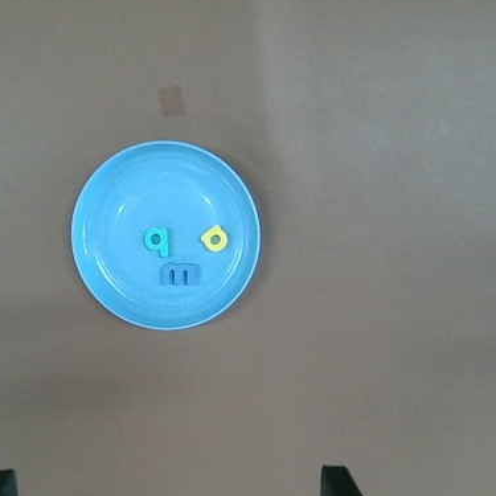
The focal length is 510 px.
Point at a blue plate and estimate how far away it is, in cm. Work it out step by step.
Position in the image: (165, 232)
Opposite edges: (72, 236), (259, 236)
Span in the image = 259 - 72 = 187 px
Actual span ≈ 19.8 cm
Depth = focal length × actual span / span in the image = 510 × 19.8 / 187 = 54.0 cm
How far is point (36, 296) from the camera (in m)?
0.575
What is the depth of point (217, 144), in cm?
54.3
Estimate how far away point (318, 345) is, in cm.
57.6
